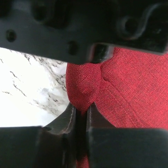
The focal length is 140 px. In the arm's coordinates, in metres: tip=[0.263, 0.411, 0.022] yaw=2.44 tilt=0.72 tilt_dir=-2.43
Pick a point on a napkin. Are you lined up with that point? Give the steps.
Napkin: at (144, 91)
Spot straight below the gripper: (83, 101)
Error right in the image ≈ 0.072 m
Error up in the image ≈ 0.009 m
Image right, in the arm's axes = (cos(yaw), sin(yaw)) = (cos(2.44), sin(2.44)) = (-0.764, 0.645)
Image up, in the arm's axes = (-sin(yaw), cos(yaw)) = (-0.645, -0.764)
Move = error right × image right + error up × image up = 0.072 × (-0.764, 0.645) + 0.009 × (-0.645, -0.764) = (-0.061, 0.040) m
New position = tip + move = (0.263, 0.411) + (-0.061, 0.040) = (0.202, 0.451) m
Distance to move = √((-0.061)² + 0.040²) = 0.073 m
Lined up (within 0.02 m)? 0.073 ≥ 0.02, so no
